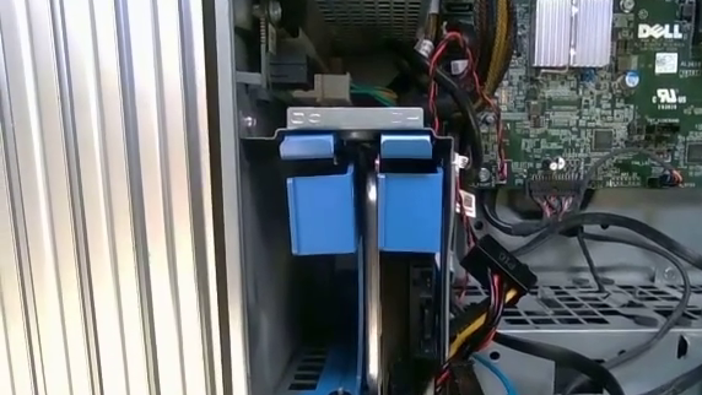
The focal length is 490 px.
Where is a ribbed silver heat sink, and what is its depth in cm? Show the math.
Location: (571, 26)
Edges: (532, 26), (613, 26)
Size in pixels = 613 − 532 = 81 px
Physical size ≈ 4.7 cm
Distance = focal length × physical size ÷ size in pixels = 490 × 4.7 ÷ 81 = 28.4 cm
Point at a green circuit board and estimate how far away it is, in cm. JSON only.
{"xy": [638, 118], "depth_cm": 29.1}
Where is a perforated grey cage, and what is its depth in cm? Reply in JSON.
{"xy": [614, 307], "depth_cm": 26.2}
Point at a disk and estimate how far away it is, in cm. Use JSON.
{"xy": [412, 209], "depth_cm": 16.1}
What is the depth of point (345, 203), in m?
0.161
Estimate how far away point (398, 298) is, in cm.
17.0
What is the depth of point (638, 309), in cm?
25.9
